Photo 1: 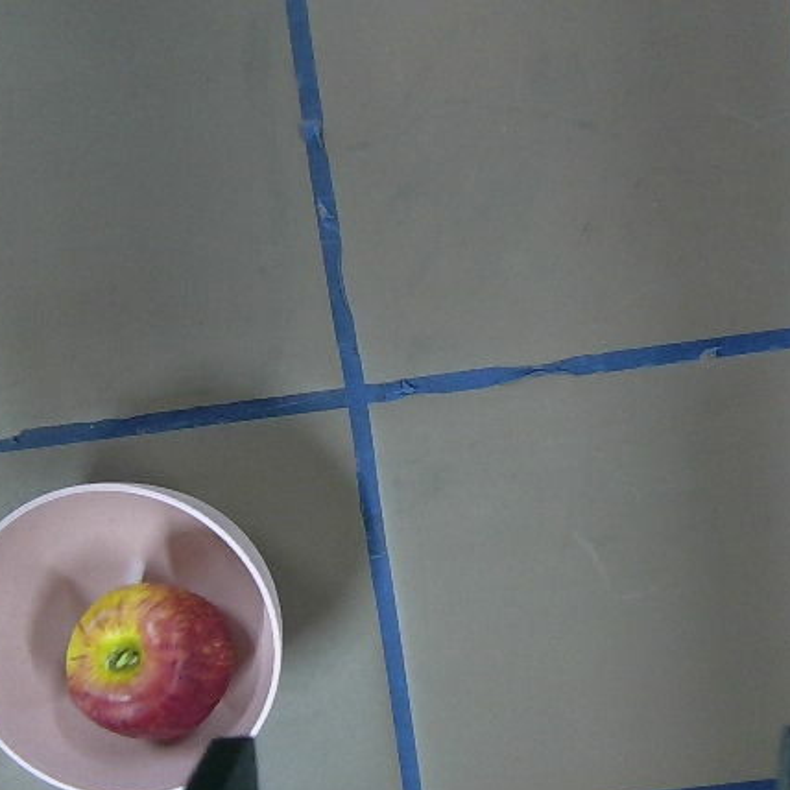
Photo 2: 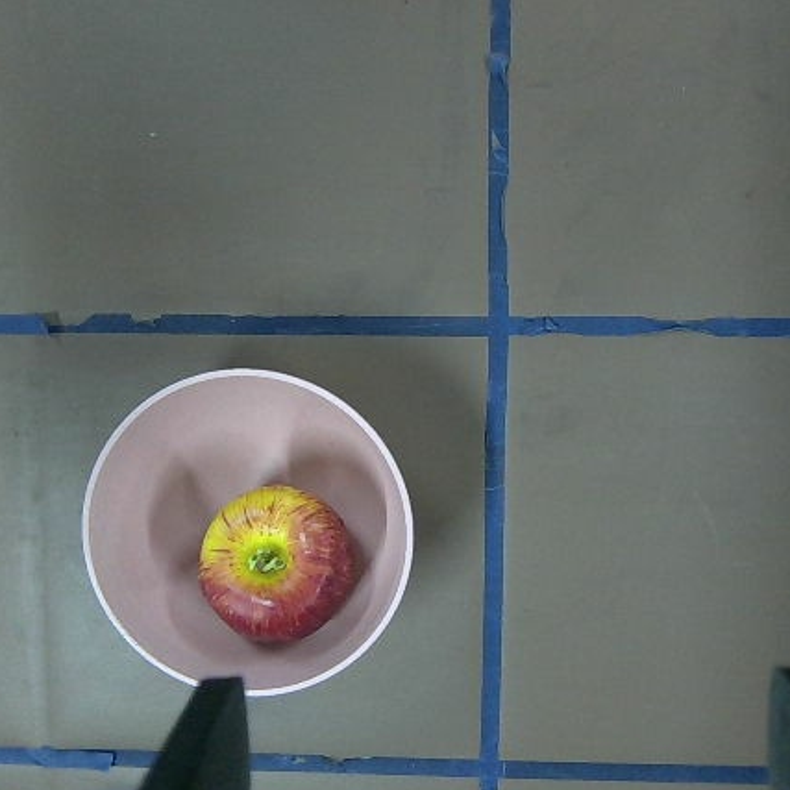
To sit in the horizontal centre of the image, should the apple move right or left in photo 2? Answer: Right.
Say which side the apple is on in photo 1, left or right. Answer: Left.
